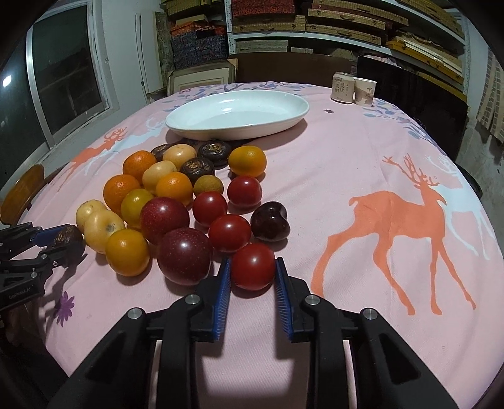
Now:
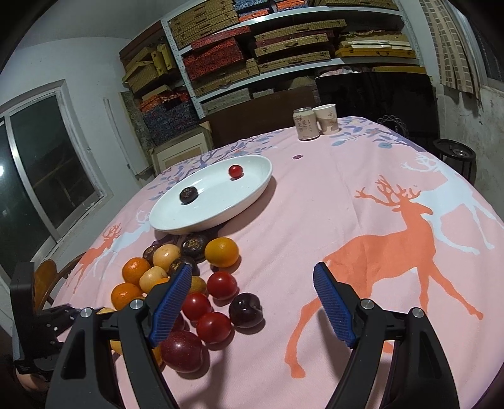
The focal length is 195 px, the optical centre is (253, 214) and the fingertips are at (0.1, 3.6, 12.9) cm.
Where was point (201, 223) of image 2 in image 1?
[226, 131]
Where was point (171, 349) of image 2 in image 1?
[178, 247]
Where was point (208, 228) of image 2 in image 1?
[231, 140]
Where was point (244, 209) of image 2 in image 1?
[274, 133]
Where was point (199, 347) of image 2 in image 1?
[210, 253]
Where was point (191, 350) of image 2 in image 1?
[202, 253]
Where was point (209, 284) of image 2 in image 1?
[231, 187]
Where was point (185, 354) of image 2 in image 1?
[194, 256]
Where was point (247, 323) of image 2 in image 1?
[274, 234]
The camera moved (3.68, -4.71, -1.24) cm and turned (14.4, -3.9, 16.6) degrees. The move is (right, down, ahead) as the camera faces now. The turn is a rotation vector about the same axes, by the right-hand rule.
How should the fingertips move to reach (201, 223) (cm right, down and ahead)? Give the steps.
In image 1: (226, 131)
Lens distortion: too large to triangulate
Estimated depth ≈ 25.6 cm
Right of the camera ≈ -7.0 cm
Down from the camera ≈ 1.2 cm
From the fingertips = (right, down, depth) - fingertips = (-7.0, 1.2, 25.6) - (0.1, 3.6, 12.9) = (-7.1, -2.4, 12.7) cm
If I closed now, would that point be between the fingertips? no
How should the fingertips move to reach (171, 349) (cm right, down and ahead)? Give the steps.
In image 1: (178, 247)
Lens distortion: too large to triangulate
Estimated depth ≈ 11.4 cm
Right of the camera ≈ -6.4 cm
Down from the camera ≈ 10.5 cm
From the fingertips = (right, down, depth) - fingertips = (-6.4, 10.5, 11.4) - (0.1, 3.6, 12.9) = (-6.5, 6.9, -1.5) cm
If I closed now, would that point be between the fingertips? no
